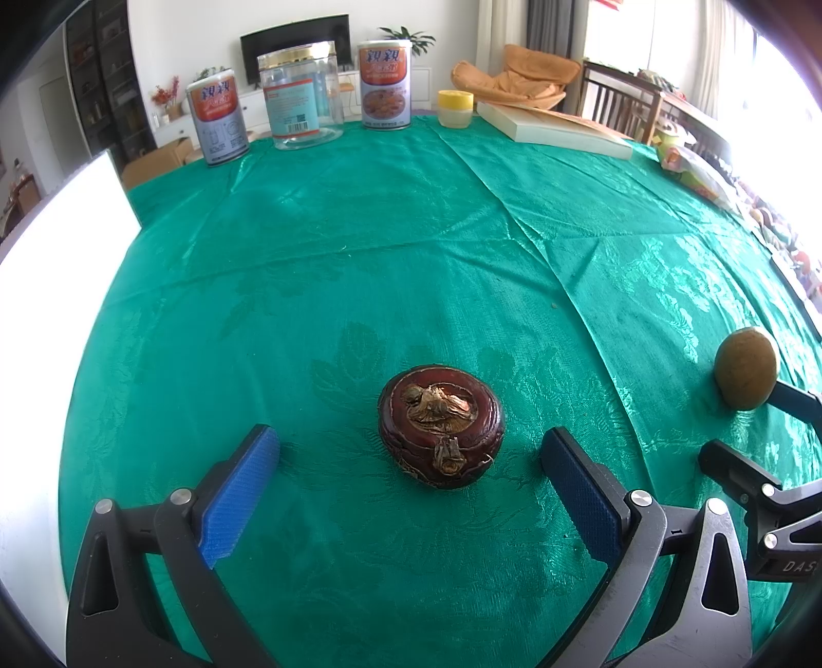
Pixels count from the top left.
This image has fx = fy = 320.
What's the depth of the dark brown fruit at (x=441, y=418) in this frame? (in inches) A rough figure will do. 4 inches
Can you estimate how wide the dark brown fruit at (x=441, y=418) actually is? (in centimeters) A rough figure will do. 4 centimeters
